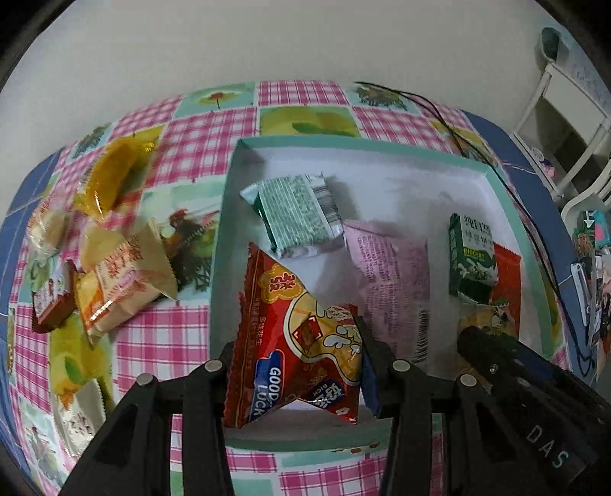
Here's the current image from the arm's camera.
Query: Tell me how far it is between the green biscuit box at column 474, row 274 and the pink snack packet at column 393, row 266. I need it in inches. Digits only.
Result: 3.2
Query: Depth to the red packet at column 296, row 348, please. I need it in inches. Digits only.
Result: 3.0
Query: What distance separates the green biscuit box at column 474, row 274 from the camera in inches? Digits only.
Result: 5.6
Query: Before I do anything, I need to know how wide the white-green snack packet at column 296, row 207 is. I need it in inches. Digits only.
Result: 2.0
